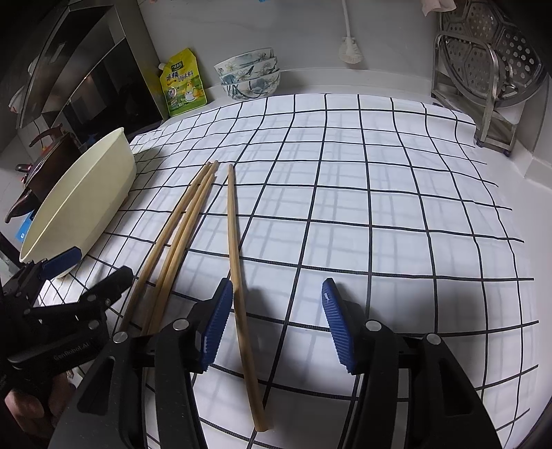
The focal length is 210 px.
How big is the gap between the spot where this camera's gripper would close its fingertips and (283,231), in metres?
0.051

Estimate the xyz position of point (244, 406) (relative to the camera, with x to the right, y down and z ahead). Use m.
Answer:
(-0.019, 0.098, 0.091)

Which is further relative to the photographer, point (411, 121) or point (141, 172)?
point (141, 172)

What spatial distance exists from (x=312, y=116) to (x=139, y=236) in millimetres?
269

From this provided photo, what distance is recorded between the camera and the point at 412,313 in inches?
4.08

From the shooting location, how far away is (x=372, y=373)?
5.2 centimetres

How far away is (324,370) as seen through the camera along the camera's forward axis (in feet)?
0.322

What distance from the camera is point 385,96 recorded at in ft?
1.018

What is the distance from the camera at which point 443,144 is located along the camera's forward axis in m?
0.188

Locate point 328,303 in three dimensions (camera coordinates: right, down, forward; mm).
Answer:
(27, 35, 105)

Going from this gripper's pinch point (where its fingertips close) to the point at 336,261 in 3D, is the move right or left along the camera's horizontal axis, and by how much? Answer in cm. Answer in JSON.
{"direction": "right", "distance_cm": 3.8}

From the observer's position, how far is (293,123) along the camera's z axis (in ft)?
0.868

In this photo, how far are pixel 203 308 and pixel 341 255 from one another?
9.4cm

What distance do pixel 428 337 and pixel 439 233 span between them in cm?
10.2

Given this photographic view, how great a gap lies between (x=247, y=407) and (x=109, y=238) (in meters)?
0.248

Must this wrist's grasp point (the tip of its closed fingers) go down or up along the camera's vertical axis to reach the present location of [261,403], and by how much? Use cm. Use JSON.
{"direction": "down", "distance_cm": 5.7}

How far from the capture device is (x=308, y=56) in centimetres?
33.2

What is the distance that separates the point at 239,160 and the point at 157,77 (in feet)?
1.536

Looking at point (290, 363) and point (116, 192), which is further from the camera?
point (116, 192)

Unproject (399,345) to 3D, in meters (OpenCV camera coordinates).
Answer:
(0.049, 0.044, 0.066)

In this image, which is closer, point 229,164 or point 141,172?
point 229,164

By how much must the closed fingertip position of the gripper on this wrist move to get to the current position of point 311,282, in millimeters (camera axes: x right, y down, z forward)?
(21, -7, 4)

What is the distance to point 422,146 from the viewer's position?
0.630 ft

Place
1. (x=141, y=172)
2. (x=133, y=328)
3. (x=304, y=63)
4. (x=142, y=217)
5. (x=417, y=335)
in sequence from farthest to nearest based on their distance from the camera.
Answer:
(x=304, y=63) > (x=141, y=172) > (x=142, y=217) > (x=133, y=328) > (x=417, y=335)

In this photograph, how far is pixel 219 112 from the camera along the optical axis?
0.321 m

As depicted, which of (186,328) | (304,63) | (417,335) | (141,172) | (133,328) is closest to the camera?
(186,328)

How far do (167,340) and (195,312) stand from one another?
2.2 cm
